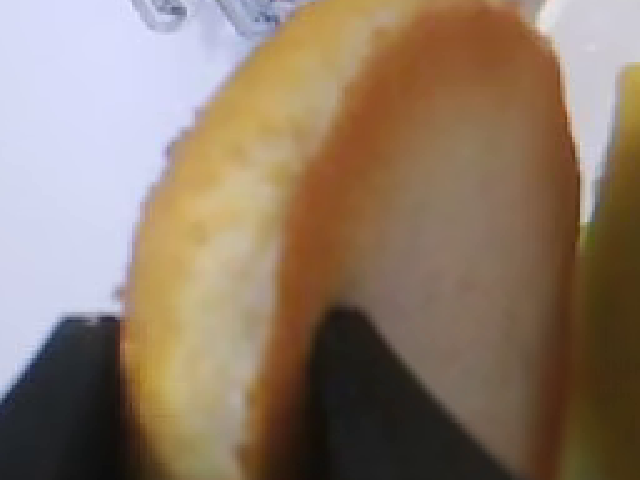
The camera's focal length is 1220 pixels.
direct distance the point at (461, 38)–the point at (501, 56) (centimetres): 1.0
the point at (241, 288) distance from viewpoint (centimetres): 10.3
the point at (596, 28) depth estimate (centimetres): 23.3
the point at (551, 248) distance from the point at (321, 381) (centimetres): 6.6
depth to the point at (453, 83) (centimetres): 13.1
